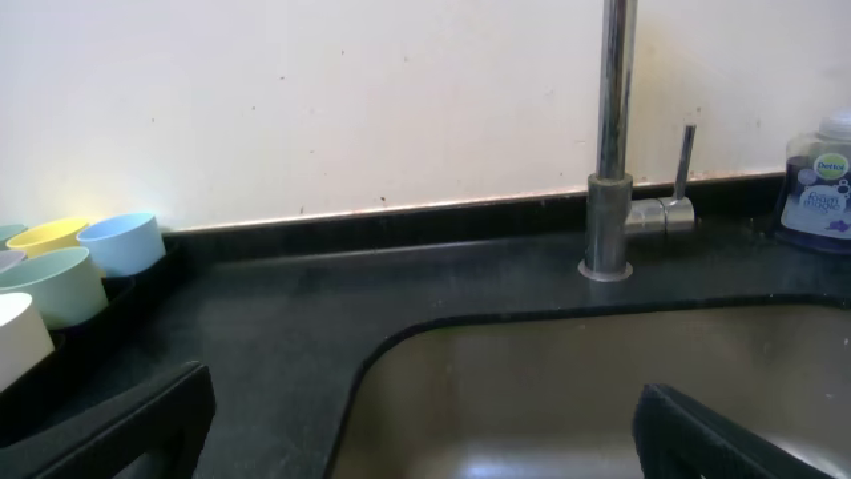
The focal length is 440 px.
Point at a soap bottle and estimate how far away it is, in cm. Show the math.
Location: (814, 201)
Endpoints: (812, 133), (812, 248)
Apparent size = 248 - 133 = 115 px
Physical size ≈ 10.1 cm
Depth = focal length × physical size / apparent size = 440 × 10.1 / 115 = 38.6 cm
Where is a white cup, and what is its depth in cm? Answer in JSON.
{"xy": [24, 338], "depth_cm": 33.4}
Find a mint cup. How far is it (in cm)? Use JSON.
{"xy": [57, 277], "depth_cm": 38.1}
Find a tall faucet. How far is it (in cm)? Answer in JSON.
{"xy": [621, 217], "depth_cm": 36.2}
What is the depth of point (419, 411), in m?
0.338
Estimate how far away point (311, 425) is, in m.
0.292
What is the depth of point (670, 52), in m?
0.402
